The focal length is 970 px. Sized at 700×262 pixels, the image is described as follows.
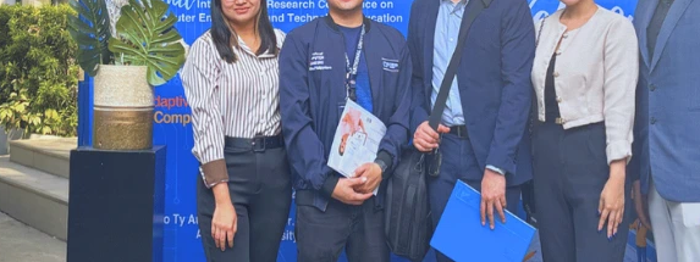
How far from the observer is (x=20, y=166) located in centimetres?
825

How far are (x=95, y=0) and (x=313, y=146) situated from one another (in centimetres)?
111

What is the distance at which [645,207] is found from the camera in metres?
3.51

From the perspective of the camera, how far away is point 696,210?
3275mm

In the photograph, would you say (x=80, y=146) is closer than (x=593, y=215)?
No

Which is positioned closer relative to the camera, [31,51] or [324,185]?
[324,185]

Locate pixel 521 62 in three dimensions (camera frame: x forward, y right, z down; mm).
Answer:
(3510, 626, -250)

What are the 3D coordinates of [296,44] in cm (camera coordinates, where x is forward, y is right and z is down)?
(359, -20, -32)

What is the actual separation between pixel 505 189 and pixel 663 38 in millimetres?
784

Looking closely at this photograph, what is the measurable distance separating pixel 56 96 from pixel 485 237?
6157mm

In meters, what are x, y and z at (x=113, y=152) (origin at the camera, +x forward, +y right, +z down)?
(3.69, -0.89, 0.08)

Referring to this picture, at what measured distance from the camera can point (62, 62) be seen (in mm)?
9094

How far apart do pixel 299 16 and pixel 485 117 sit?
42.8 inches

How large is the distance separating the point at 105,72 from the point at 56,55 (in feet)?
18.4

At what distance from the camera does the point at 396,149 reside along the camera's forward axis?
139 inches

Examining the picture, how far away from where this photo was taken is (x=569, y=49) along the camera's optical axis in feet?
11.4

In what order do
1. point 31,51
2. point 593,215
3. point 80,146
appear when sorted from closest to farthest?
point 593,215
point 80,146
point 31,51

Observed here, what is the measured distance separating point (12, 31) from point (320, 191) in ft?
20.7

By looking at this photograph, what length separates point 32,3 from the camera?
414 inches

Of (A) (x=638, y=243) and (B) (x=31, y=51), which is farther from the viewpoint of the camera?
(B) (x=31, y=51)

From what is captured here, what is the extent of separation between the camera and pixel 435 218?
363cm

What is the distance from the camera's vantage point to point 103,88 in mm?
3772

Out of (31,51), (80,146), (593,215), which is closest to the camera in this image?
(593,215)
